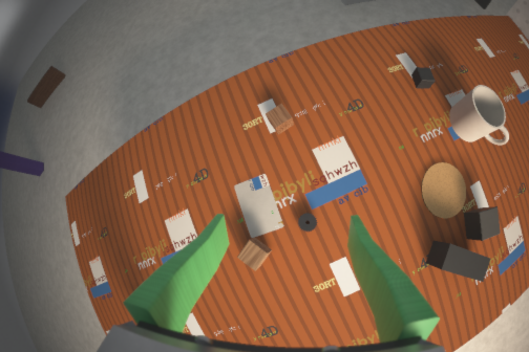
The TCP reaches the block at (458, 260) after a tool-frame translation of 9.2 inches right, 4.9 inches down and 4.1 inches forward.
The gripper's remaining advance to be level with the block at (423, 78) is 10.5 inches.
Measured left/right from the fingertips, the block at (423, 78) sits 8.4 inches right.
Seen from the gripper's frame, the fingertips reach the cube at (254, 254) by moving 2.3 inches left, 5.0 inches down and 5.4 inches forward.
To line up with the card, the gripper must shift left.
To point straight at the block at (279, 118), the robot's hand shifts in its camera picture up.
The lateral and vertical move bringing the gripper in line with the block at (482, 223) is 11.3 inches right and 3.2 inches down.
